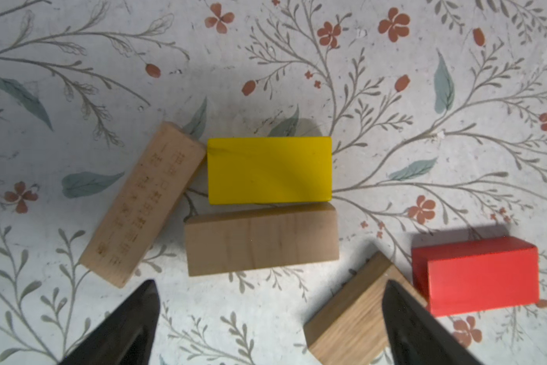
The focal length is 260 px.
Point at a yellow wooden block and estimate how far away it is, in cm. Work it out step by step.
Location: (258, 169)
Opposite edges: (208, 171), (331, 168)
Size in the image = √((331 − 208)² + (171 − 168)²) = 123 px
Physical size ≈ 5.9 cm
Distance = focal length × physical size ÷ size in the image = 260 × 5.9 ÷ 123 = 12.5 cm
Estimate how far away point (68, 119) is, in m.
0.13
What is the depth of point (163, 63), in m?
0.13
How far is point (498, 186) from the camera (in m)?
0.15
